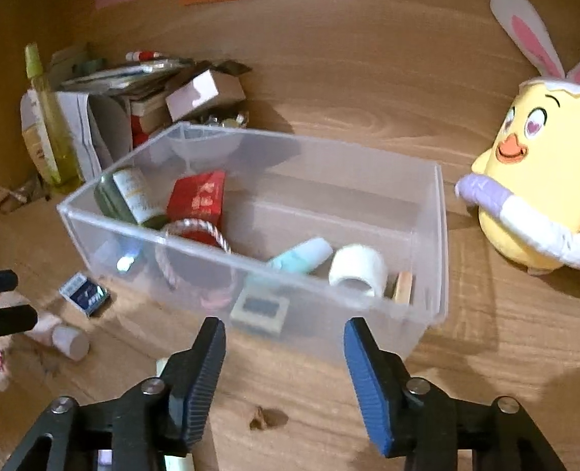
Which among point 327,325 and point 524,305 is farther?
point 524,305

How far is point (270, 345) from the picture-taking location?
0.196m

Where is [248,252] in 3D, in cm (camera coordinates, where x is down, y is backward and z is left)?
(1.4, -26.5, 3.5)

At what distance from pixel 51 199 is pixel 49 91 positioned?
0.154m

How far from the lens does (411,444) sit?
2.35 inches

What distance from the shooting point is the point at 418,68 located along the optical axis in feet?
0.964

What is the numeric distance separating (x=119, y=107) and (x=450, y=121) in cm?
38.7

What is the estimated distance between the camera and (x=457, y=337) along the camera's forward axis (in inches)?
7.67

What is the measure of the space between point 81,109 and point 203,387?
13.66 inches

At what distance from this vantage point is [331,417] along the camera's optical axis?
15.8 centimetres

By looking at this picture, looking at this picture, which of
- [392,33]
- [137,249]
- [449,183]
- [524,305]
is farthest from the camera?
[449,183]

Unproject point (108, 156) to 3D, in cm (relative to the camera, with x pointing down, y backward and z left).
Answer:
(-9.8, -32.8, 21.8)

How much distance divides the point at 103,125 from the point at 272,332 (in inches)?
11.96

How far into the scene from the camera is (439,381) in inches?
6.68

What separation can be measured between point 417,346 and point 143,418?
18.3cm

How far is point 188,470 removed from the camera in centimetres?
12.1

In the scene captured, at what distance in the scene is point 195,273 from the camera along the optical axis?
0.567ft

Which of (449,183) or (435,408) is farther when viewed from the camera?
(449,183)

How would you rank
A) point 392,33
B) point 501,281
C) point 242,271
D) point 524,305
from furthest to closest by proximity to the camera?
point 392,33, point 501,281, point 524,305, point 242,271

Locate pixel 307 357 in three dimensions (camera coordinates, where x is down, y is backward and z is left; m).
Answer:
(0.077, -0.190, -0.012)

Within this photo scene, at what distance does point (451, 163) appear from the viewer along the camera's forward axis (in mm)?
343

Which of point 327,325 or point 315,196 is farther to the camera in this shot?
point 315,196

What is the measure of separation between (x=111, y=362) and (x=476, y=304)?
27.8 cm
